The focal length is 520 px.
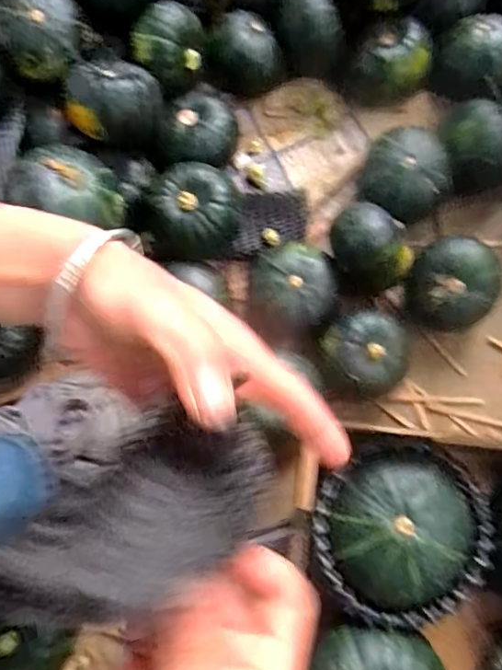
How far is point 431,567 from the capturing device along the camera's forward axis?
32.9cm

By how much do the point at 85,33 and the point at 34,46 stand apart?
5.7 cm

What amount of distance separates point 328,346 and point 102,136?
0.290 meters

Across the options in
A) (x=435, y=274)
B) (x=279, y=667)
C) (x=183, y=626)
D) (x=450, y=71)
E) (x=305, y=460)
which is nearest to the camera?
(x=183, y=626)

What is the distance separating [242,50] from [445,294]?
0.326 meters

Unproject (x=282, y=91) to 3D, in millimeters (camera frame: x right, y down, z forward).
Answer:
(36, -273, 577)

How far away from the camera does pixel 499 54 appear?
516mm

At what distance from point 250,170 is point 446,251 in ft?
0.726

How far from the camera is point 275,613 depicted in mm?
247

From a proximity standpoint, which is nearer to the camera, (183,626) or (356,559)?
(183,626)

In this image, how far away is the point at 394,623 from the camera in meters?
0.338

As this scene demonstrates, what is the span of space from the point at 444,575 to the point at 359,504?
6.8 cm

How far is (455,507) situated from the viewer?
1.116 ft

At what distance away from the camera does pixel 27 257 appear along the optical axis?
0.243 m

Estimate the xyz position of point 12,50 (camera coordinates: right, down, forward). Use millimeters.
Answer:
(-221, -265, 489)

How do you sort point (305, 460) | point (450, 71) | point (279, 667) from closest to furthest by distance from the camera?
point (279, 667) < point (305, 460) < point (450, 71)

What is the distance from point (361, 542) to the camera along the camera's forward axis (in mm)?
334

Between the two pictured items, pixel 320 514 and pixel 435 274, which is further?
pixel 435 274

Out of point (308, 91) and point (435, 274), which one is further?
point (308, 91)

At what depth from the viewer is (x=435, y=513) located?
13.05 inches

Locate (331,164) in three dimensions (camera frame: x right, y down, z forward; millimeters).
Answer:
(89, -189, 568)

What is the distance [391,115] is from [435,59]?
2.71 inches

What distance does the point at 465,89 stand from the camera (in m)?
0.549
